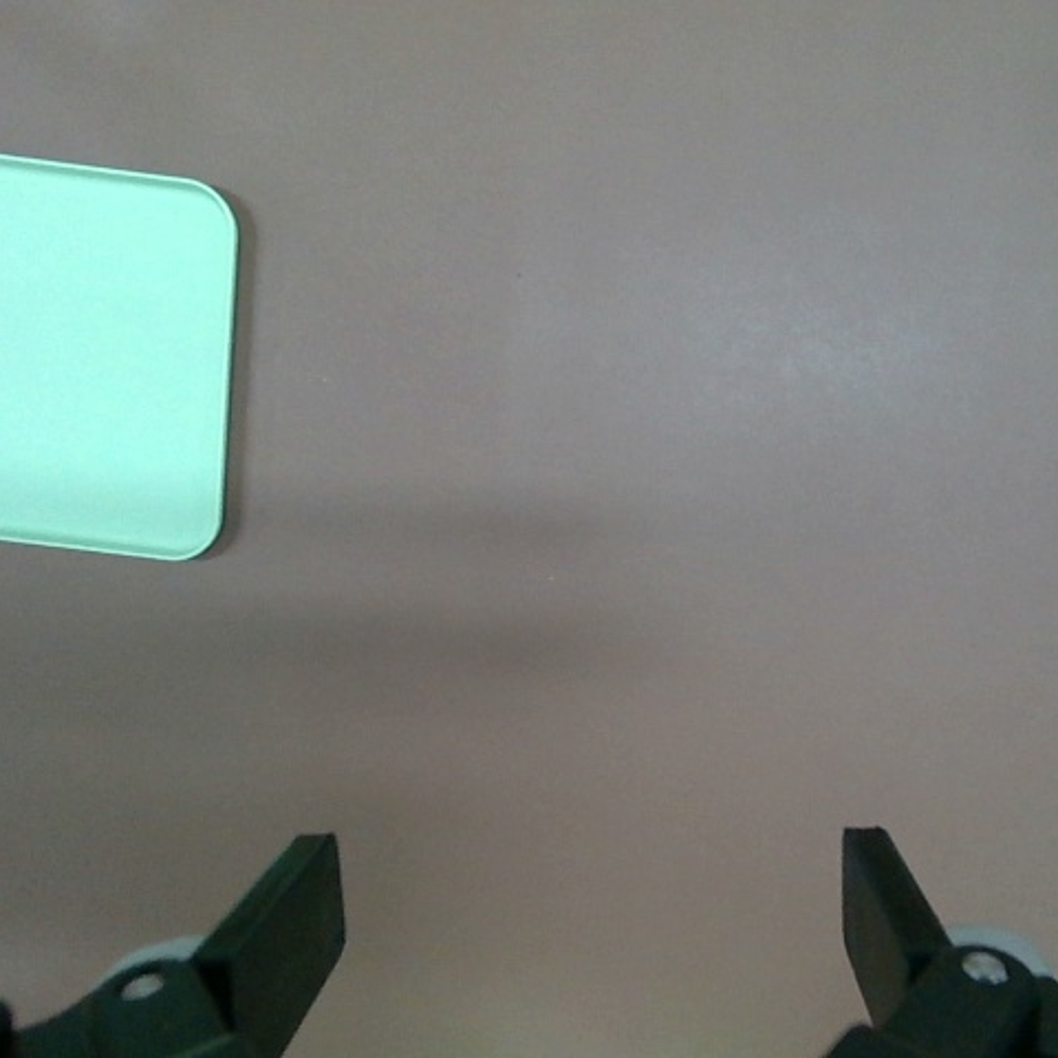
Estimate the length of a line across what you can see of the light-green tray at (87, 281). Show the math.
Physical span ≈ 26.5 cm
Edge pixels: (69, 545), (89, 168)
Span in the image = √((89 - 69)² + (545 - 168)²) = 378 px
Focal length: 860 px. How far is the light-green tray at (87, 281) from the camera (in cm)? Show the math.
Distance from the camera = focal length · physical span / span in the image = 860 · 26.5 / 378 = 60.3 cm
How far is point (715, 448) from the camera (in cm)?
61.1
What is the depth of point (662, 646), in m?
0.63
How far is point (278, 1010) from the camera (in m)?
0.12
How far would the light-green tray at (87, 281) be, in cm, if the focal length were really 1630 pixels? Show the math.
Distance from the camera = focal length · physical span / span in the image = 1630 · 26.5 / 378 = 114.3 cm
